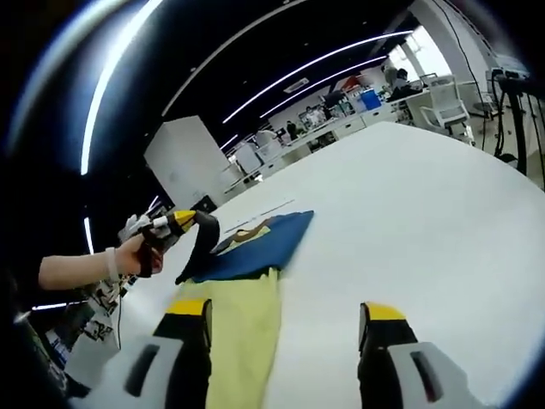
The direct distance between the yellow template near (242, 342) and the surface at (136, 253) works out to 0.270 meters.
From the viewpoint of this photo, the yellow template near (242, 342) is 0.157 meters away.
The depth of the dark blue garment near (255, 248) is 0.342 meters.
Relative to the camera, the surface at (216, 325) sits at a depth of 0.207 meters.
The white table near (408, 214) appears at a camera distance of 0.178 meters.
